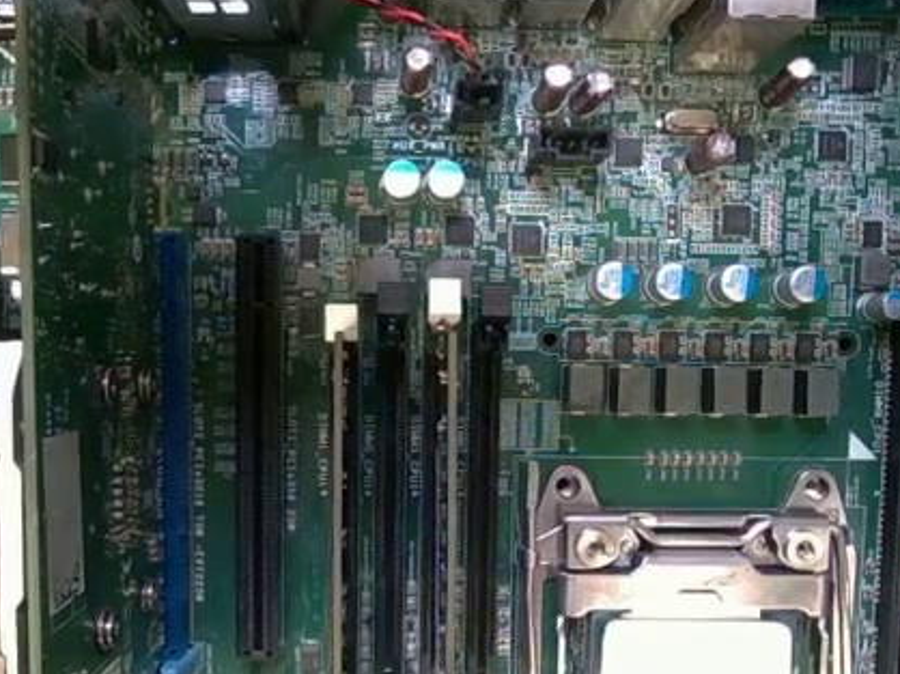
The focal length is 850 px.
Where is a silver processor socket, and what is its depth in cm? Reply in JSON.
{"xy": [694, 567], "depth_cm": 18.4}
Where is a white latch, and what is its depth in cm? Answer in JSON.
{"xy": [444, 302], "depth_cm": 16.7}
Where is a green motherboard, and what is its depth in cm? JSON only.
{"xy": [705, 201], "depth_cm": 18.4}
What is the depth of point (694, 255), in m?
0.185
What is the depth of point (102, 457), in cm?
14.1
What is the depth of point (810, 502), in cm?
18.8
